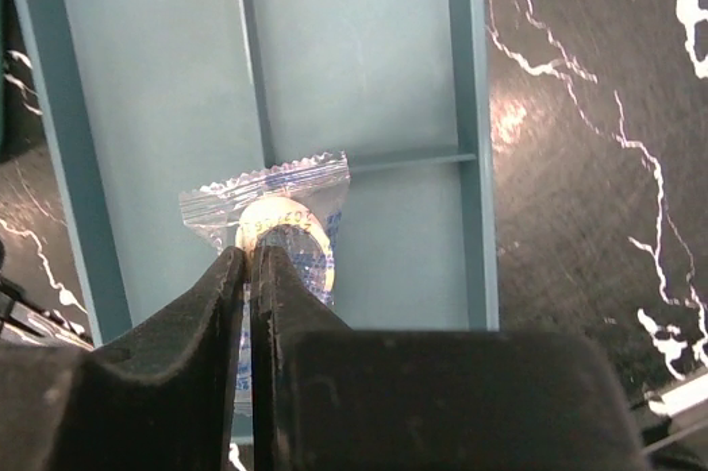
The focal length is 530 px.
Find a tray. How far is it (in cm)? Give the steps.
Position in the image: (230, 22)
Opposite edges: (45, 111), (486, 91)
Apparent span = √((486 − 45)² + (111 − 91)²) = 441 px
Actual span ≈ 15.5 cm
Distance = focal length × actual span ÷ apparent span = 530 × 15.5 ÷ 441 = 18.6 cm
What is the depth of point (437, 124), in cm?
20.4
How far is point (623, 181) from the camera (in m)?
0.203
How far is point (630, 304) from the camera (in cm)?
21.4
